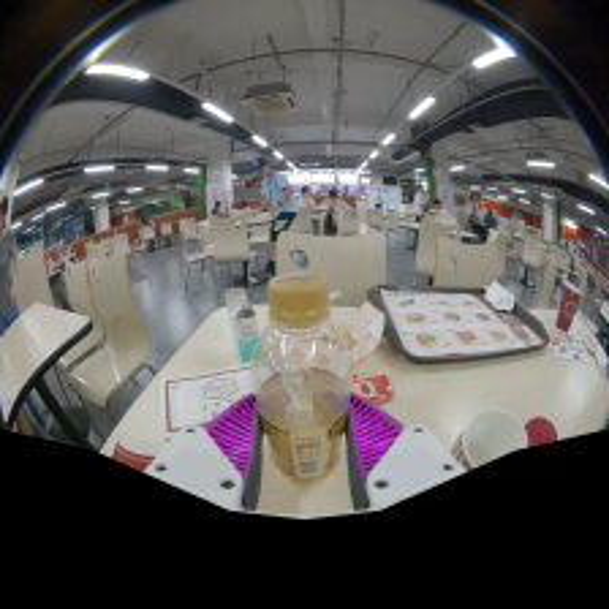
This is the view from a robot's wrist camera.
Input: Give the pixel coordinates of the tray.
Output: (455, 330)
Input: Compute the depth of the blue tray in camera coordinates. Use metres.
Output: No blue tray in view, so I can't say.
